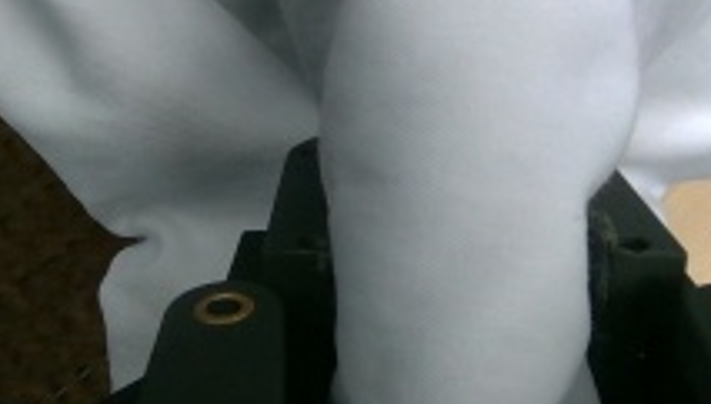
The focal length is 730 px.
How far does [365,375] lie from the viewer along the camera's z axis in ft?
0.24

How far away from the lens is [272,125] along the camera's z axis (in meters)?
0.12

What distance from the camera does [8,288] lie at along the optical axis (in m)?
0.31

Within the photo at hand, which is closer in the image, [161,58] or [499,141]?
[499,141]

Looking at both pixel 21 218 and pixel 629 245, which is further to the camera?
pixel 21 218

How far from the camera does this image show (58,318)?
31.2 cm

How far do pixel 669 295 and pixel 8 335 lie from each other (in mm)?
298

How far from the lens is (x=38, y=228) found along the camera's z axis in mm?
316

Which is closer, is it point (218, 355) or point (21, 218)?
point (218, 355)

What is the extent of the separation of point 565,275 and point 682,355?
0.01m

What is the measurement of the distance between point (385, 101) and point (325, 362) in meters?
0.03

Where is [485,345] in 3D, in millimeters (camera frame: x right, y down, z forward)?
(12, 13, 66)

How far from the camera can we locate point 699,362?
66 mm

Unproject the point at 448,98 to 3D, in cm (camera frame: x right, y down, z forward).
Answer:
(0.9, -1.0, 6.8)

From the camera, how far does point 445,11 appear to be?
68 millimetres

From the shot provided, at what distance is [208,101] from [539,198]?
0.204ft

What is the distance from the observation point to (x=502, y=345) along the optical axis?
6.6cm
